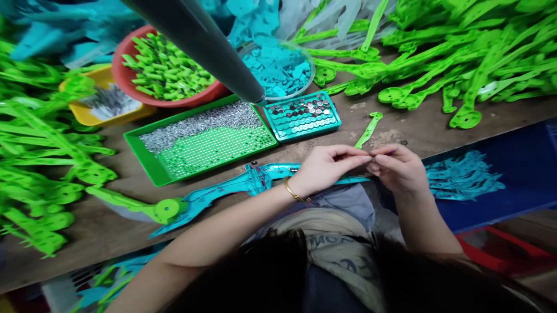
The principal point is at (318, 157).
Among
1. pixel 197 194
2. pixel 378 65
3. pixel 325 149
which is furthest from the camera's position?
pixel 197 194

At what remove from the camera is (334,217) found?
341 millimetres

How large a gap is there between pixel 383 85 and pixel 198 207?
52.1 cm

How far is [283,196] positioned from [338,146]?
0.371 ft

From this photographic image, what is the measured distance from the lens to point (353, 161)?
7.53 inches

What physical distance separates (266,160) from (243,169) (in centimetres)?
5.8

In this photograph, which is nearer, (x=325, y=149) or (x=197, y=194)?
(x=325, y=149)

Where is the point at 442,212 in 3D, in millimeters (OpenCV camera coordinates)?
(539, 318, 601)

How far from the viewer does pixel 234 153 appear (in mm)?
288

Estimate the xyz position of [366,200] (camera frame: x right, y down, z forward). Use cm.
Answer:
(14.2, 17.0, 41.1)

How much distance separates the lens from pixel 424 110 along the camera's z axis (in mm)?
308

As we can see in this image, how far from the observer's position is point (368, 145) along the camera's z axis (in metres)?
0.302

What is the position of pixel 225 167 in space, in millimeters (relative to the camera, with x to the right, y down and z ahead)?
(-200, 29, 297)

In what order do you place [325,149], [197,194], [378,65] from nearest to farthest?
[325,149]
[378,65]
[197,194]

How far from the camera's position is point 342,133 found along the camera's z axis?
30.2cm

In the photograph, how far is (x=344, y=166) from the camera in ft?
0.594

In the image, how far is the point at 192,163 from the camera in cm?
28.7

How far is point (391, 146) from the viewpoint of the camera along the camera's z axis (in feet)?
0.652

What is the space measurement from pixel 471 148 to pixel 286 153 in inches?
37.44

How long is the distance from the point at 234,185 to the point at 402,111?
1.366 ft

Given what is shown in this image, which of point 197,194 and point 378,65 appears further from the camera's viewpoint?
point 197,194

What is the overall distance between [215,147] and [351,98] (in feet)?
1.055
